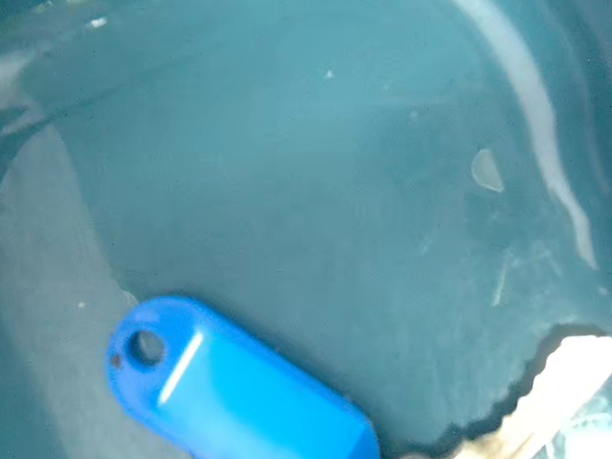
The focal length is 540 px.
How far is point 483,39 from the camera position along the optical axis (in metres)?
0.076

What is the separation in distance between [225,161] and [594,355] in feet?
0.211

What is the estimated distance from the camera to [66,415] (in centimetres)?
9.8

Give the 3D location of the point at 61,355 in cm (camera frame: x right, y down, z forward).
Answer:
(-3.8, 1.9, 9.6)

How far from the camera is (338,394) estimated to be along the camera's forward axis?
8.8cm

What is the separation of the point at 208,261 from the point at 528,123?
0.175ft

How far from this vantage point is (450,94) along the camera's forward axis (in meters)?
0.079

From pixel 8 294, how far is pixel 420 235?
0.065m

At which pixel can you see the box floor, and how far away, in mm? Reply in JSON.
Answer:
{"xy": [302, 151], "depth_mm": 83}

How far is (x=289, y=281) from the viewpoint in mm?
87

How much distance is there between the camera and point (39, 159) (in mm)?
91

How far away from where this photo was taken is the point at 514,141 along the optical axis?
0.079 m

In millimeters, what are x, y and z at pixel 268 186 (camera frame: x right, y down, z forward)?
(-5, -6, 84)

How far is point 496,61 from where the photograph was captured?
0.251 feet

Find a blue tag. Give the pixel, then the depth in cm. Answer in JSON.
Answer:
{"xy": [238, 409], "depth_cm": 8.5}
